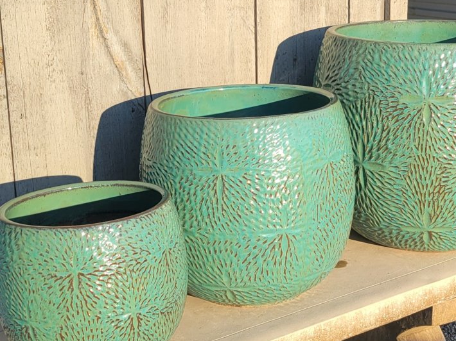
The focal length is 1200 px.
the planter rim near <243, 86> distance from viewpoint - 2.0 metres.
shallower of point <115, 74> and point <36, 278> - Point <36, 278>.
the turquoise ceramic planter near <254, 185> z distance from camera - 1.7 metres.
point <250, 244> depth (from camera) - 1.7 metres.
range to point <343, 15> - 2.2 metres.
